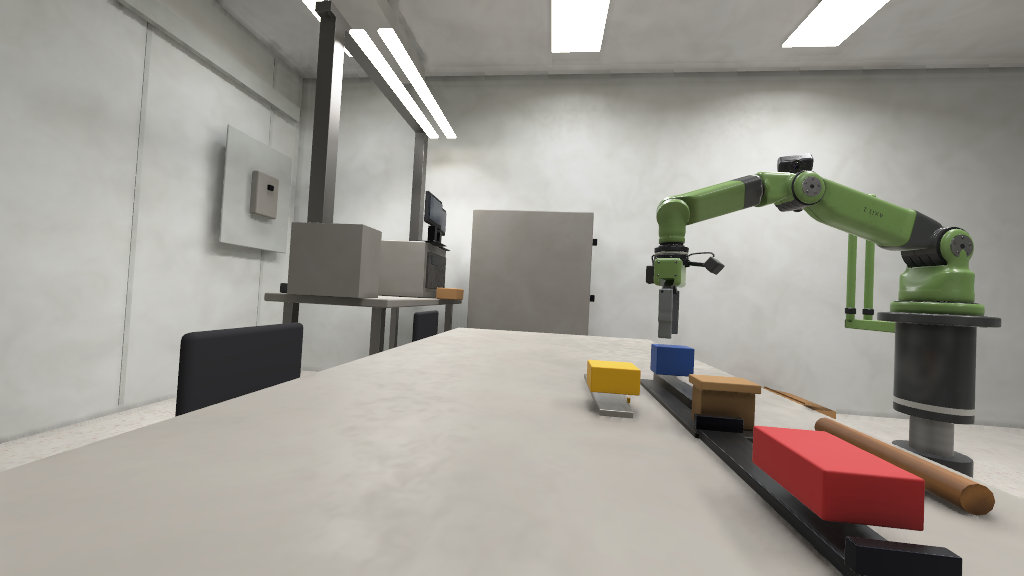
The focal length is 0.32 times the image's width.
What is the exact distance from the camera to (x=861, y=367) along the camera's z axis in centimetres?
335.5

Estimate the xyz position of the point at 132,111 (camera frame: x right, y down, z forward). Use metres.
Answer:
(-2.582, -1.201, 2.461)

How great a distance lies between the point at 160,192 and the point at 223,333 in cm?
259.8

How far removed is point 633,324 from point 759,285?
1237mm

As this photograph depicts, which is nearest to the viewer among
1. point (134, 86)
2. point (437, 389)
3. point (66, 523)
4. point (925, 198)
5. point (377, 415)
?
point (66, 523)

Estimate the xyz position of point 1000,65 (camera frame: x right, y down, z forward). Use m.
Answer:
(4.423, -2.015, 3.276)

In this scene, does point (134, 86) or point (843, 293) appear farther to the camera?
point (843, 293)

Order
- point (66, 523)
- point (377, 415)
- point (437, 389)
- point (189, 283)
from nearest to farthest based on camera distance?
point (66, 523)
point (377, 415)
point (437, 389)
point (189, 283)

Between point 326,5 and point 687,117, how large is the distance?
3.189 m

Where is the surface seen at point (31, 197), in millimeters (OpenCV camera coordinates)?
(-2668, -502, 2008)

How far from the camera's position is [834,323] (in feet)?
11.124

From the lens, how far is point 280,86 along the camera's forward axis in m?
3.742

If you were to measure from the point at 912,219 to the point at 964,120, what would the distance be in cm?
444.4

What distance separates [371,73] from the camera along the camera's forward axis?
8.764ft

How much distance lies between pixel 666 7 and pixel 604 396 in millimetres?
3413

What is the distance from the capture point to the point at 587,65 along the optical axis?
3578mm

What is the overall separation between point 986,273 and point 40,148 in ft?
23.201

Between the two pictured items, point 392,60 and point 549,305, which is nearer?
point 549,305

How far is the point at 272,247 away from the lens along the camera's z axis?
356.2 cm

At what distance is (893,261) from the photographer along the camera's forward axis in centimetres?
335.1

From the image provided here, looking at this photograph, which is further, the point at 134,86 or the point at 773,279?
the point at 773,279

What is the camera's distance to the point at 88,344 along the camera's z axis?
90.11 inches

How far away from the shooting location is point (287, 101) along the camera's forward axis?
375.5 cm
